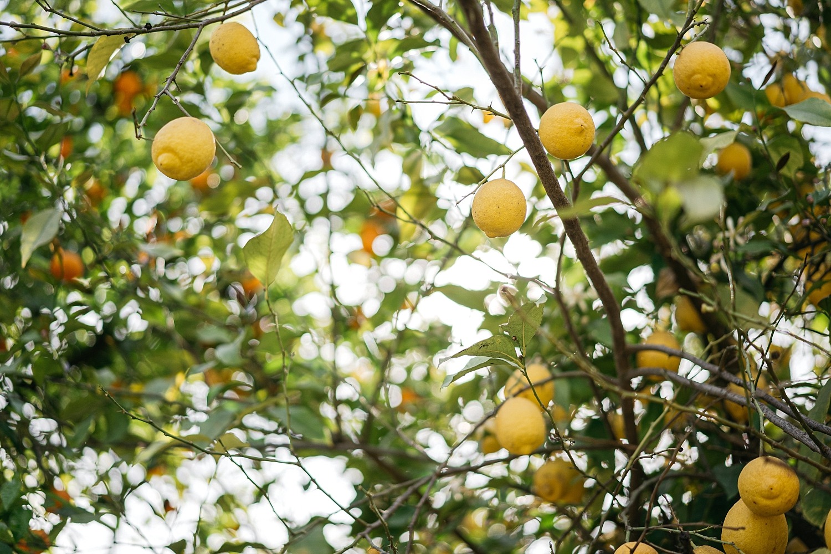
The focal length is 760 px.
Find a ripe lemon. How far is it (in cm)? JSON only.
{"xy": [184, 148], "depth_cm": 75.6}
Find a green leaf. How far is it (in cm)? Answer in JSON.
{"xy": [491, 349], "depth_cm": 73.5}
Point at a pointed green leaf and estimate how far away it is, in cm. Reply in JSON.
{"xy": [268, 250], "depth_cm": 82.5}
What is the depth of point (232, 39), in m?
0.819
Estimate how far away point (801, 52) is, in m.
1.106
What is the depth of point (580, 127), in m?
0.698
